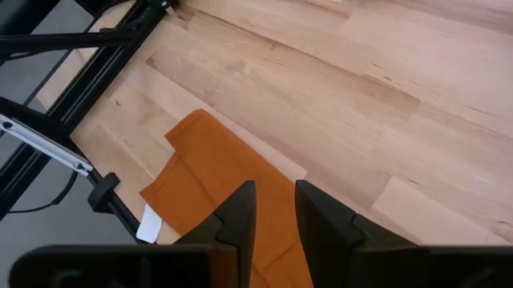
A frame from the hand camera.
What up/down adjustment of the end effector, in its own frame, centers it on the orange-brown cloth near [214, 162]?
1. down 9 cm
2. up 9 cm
1
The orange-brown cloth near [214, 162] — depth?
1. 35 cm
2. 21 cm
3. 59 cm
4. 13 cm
1
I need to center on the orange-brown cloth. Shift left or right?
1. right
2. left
2
